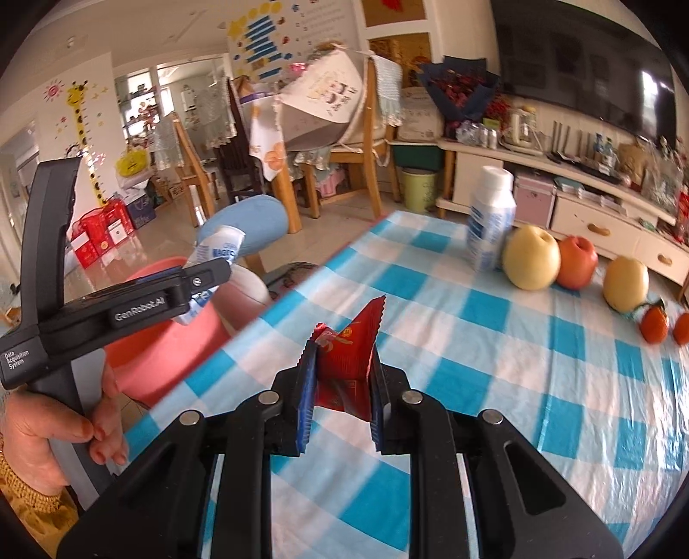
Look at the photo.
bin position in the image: (x=142, y=365)
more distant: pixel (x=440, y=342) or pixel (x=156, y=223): pixel (x=156, y=223)
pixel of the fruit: (x=532, y=259)
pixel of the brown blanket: not in the image
